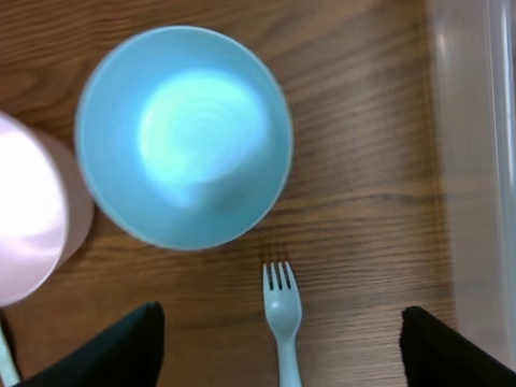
If the robot visits the pink cup at pixel (15, 197) first and then the blue cup at pixel (184, 132), which way does it travel between them, left or right?
=> right
Suppose the picture is drawn on a screen starting at its top row. Which shows up first, the pink cup at pixel (15, 197) or the blue cup at pixel (184, 132)?
=> the blue cup
Suppose a haze effect is added that grows stronger toward the top of the picture; which of the pink cup at pixel (15, 197) or the blue cup at pixel (184, 132) looks hazier?
=> the blue cup
If the pink cup at pixel (15, 197) were slid straight up to the top edge of the photo, would it still be in the left half?
=> yes
